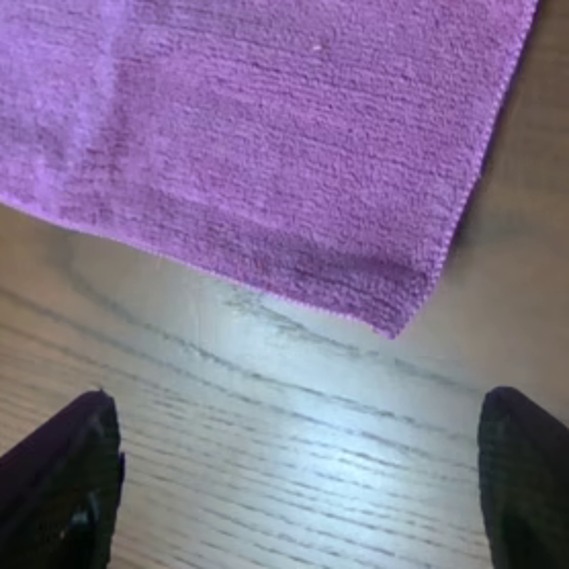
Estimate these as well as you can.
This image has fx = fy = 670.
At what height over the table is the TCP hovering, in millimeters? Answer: 154
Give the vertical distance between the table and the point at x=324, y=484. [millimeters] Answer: 0
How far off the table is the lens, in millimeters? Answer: 238
